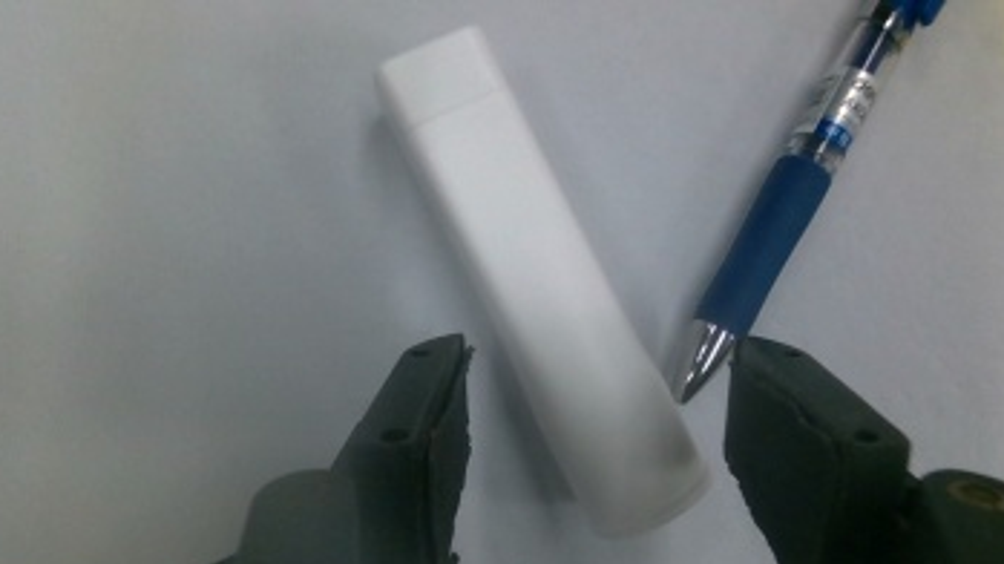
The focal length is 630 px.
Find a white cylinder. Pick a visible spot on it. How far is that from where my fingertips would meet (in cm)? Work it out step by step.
Where the fingertips would meet: at (592, 380), depth ≈ 11.2 cm
White cylinder: at (596, 392), depth ≈ 11.5 cm
Forward = object depth − fingertip depth = 11.5 − 11.2 = 0.3 cm
Right of the fingertips ≈ 0.1 cm
Down from the fingertips ≈ 0.2 cm
Straight-line distance = √(forward² + right² + down²) = √(0.3² + 0.1² + 0.2²) = 0.4 cm
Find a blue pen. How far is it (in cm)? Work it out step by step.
Location: (786, 202)
Edges: (768, 175), (817, 205)
Apparent size = √((817 − 768)² + (205 − 175)²) = 57 px
True size ≈ 1.1 cm
Distance = focal length × true size / apparent size = 630 × 1.1 / 57 = 12.2 cm
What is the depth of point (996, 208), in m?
0.145
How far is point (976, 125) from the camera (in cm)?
14.3
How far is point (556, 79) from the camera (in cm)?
12.6
